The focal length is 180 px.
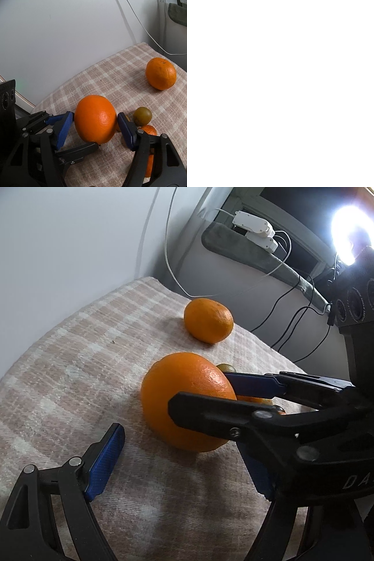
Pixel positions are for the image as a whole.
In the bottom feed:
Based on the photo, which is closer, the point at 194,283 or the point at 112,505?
the point at 112,505

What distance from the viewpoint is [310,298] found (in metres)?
0.385

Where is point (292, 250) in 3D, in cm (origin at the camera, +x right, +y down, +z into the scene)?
(73.5, -85.1, 82.8)

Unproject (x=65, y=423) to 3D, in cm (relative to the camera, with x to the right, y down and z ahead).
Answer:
(-8.6, 3.5, 10.2)

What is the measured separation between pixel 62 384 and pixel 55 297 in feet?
0.317

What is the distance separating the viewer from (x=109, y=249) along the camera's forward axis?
0.172 meters

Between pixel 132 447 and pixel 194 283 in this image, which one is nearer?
pixel 132 447

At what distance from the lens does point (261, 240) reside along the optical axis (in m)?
0.335

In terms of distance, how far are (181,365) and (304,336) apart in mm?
533

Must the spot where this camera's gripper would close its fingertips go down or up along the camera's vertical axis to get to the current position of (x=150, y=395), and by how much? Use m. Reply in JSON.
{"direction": "up", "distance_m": 0.024}

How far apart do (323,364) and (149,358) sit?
618 mm

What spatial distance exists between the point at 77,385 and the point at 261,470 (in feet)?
0.466

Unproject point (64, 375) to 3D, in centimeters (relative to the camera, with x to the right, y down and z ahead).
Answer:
(-10.4, 0.1, 12.5)

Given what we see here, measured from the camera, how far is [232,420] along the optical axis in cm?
7.4

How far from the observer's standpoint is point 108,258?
182mm

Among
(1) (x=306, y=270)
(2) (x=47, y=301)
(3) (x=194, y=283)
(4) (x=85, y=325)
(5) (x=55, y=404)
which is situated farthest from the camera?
(1) (x=306, y=270)

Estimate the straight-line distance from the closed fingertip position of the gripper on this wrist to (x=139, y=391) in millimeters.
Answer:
49

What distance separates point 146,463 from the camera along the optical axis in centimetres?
11.1

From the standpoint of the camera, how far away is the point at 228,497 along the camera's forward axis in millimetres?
116

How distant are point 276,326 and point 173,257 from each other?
362 mm

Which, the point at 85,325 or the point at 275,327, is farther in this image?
the point at 275,327

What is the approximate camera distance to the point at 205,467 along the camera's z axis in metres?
0.128

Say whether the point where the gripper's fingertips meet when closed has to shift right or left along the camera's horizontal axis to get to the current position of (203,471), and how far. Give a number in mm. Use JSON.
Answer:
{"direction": "right", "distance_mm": 18}

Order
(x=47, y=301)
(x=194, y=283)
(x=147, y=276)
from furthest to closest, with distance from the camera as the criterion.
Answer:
1. (x=194, y=283)
2. (x=147, y=276)
3. (x=47, y=301)

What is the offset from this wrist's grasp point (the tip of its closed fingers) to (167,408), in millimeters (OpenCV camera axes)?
(-7, -18, -28)

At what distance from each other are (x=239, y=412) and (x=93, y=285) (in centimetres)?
22.9

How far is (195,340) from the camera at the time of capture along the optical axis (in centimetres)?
24.8
